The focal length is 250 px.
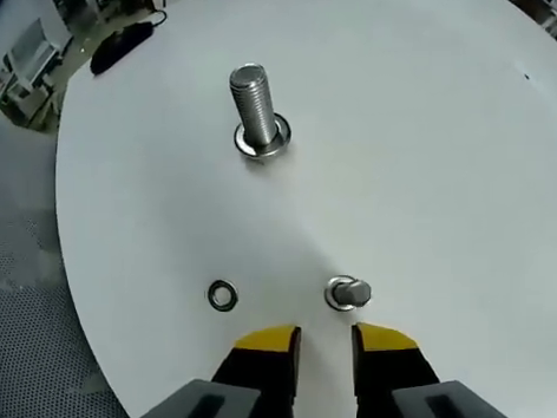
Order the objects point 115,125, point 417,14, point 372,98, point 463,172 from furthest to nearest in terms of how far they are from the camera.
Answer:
point 417,14, point 115,125, point 372,98, point 463,172

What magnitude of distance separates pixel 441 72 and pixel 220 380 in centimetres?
28.6

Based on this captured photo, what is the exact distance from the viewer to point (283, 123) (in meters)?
0.165

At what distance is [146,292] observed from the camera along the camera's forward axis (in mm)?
145

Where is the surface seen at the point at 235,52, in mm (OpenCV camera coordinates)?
(-49, -156, 214)

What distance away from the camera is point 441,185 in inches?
5.68

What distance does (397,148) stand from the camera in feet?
0.516

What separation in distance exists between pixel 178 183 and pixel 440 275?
18.4cm

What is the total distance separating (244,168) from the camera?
0.165 metres

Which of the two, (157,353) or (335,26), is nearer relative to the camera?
(157,353)

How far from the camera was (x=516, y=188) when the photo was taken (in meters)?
0.135

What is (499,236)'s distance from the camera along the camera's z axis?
12.6 cm

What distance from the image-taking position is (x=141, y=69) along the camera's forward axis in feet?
0.767

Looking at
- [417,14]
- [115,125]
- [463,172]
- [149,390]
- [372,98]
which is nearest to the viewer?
[149,390]

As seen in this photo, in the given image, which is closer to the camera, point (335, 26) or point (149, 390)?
point (149, 390)

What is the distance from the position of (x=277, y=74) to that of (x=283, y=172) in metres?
0.098

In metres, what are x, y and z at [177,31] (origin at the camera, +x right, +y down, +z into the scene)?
(-0.147, -0.237, 0.256)

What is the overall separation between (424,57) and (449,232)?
7.38 inches

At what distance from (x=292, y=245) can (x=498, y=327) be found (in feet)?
0.508

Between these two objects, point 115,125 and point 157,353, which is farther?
point 115,125

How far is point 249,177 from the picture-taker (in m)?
0.162

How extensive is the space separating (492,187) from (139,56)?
0.411 metres

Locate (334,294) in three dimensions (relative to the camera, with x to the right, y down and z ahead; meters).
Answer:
(0.030, 0.047, 0.129)
